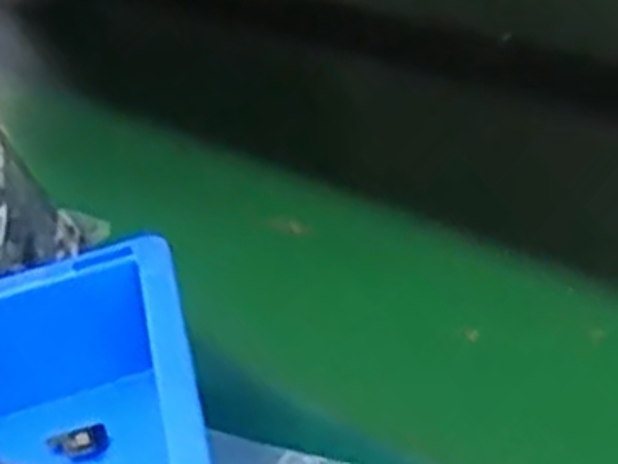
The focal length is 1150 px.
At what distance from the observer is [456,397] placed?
18.30 inches

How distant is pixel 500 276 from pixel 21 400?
226 millimetres

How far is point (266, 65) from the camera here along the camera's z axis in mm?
934

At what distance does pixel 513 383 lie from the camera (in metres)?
0.472

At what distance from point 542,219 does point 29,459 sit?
1.167ft

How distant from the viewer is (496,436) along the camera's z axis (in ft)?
1.462

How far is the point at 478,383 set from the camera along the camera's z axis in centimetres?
47.3

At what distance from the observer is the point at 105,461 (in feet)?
1.412

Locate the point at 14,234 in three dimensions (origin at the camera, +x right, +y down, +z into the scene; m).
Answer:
(-0.122, 0.001, 0.492)

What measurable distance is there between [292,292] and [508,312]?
99mm

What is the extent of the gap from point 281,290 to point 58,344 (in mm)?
111

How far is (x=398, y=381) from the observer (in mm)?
470

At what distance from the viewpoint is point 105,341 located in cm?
46.5

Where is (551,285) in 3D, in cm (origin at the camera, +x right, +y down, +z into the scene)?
(11.7, 2.6, 54.9)

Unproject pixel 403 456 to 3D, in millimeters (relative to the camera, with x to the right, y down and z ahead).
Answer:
(35, 83, 431)

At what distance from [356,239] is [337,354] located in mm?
109

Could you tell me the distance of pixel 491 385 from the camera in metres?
0.473
